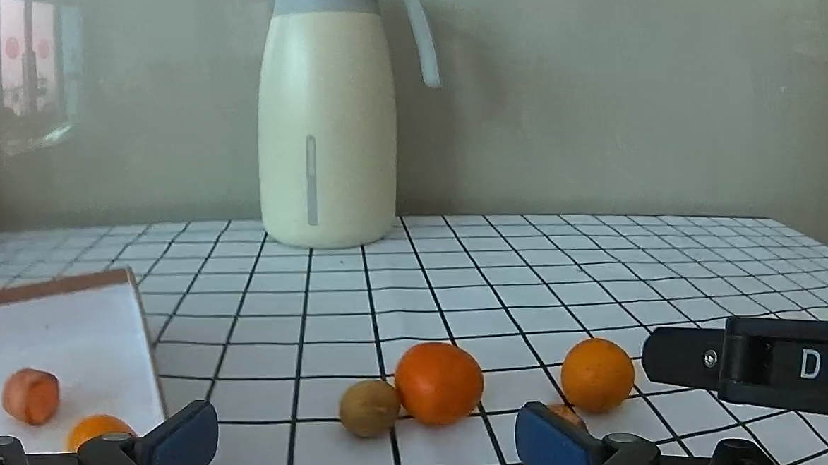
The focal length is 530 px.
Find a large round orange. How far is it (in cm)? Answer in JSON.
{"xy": [440, 381], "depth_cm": 23.5}
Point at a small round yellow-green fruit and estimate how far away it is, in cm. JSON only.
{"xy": [369, 403], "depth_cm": 23.3}
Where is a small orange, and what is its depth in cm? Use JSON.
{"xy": [597, 375], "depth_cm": 24.1}
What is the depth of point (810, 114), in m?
0.587
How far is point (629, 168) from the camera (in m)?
0.610
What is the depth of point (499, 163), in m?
0.601
